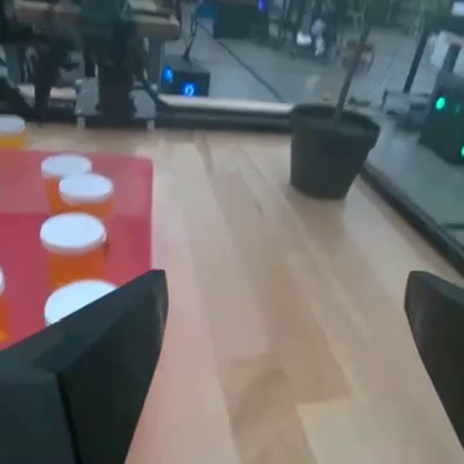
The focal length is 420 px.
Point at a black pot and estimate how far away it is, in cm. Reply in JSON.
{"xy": [331, 143], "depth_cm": 50.9}
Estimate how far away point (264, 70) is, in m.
3.879
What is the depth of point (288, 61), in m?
4.256
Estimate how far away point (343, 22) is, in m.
4.230
